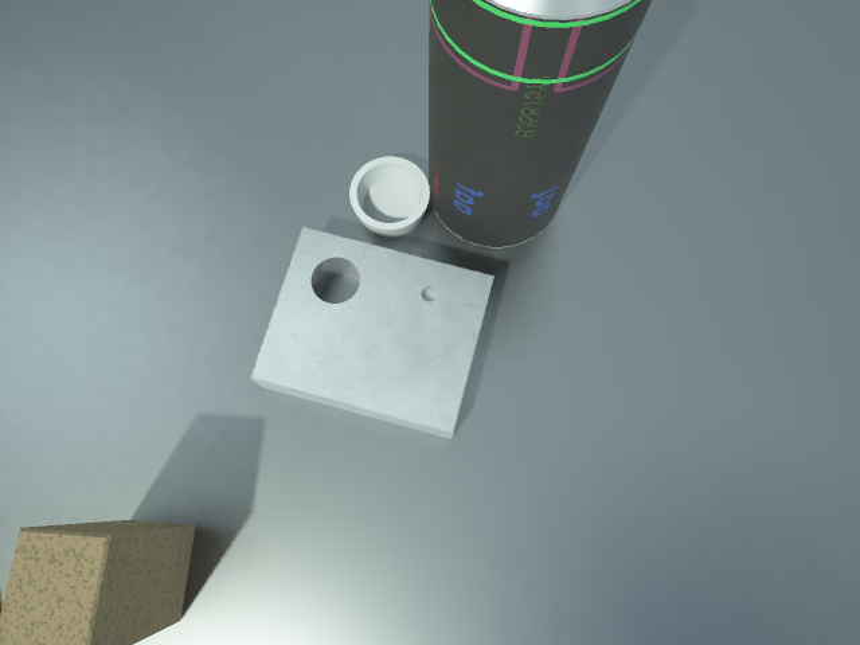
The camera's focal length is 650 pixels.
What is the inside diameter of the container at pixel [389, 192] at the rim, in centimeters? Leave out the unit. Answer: 2.5
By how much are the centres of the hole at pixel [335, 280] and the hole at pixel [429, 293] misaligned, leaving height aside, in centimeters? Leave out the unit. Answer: 3.4
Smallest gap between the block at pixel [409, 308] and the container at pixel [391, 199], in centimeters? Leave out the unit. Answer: 1.0
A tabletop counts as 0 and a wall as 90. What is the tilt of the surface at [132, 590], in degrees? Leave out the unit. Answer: 90
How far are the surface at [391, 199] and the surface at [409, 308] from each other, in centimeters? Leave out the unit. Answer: 5.4
